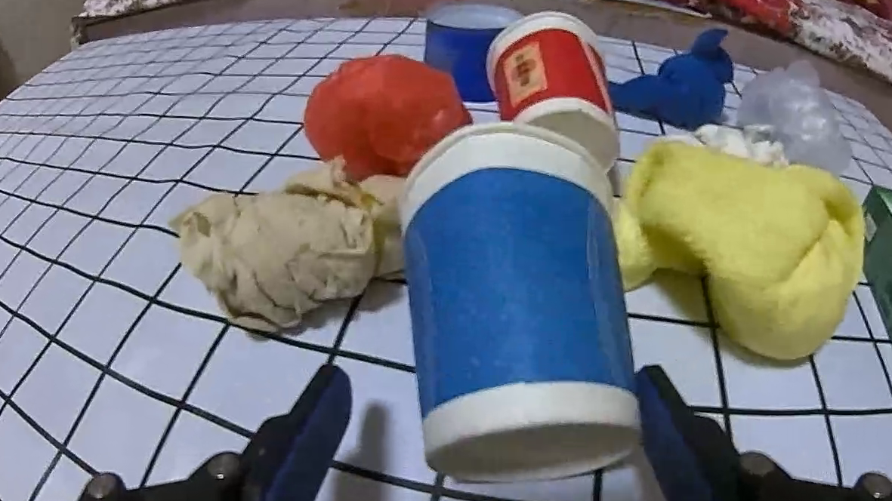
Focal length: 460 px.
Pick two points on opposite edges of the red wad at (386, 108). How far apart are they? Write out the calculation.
Actual size ≈ 5.7 cm
Edge pixels: (323, 160), (436, 68)
Size in pixels = √((436 - 323)² + (160 - 68)²) = 146 px
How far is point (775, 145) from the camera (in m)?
0.195
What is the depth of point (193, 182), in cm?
22.0
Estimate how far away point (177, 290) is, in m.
0.164
